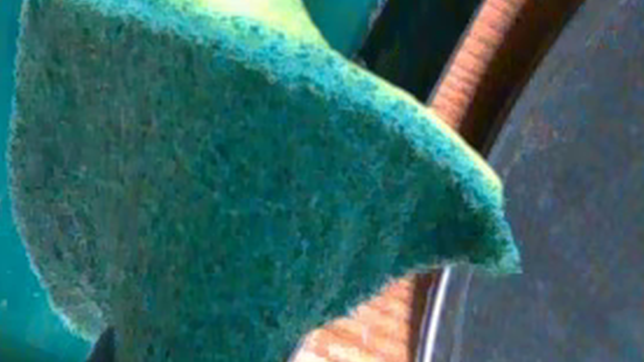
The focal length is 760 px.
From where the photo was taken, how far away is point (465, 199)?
0.079m

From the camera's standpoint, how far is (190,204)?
0.239 ft

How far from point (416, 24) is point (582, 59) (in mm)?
54

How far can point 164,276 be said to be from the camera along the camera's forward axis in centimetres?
7.5

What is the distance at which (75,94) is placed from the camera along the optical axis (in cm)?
8.2

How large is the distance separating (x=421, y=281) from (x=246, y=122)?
177mm

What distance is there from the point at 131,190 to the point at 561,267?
18.9 cm

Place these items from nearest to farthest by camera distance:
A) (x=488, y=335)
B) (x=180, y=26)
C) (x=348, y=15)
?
(x=180, y=26) < (x=348, y=15) < (x=488, y=335)

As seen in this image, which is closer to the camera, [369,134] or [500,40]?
[369,134]

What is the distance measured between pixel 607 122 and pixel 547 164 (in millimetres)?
21

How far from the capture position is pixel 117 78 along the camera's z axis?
0.249 feet

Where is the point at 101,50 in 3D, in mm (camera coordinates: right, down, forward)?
(-23, -14, 77)

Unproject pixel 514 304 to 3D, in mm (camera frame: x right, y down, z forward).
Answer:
(55, 35, 241)

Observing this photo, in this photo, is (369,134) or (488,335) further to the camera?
(488,335)

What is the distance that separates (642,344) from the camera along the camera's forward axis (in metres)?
0.260

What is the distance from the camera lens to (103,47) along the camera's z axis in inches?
3.03

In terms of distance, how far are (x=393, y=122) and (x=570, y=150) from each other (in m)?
0.168

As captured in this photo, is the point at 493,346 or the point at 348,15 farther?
the point at 493,346

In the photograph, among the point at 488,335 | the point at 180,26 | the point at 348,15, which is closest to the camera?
the point at 180,26

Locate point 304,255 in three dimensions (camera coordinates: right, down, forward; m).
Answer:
(-0.002, 0.007, 0.074)

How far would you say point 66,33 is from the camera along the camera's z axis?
0.081 m

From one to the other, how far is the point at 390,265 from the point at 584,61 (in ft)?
0.523

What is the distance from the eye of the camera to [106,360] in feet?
0.260
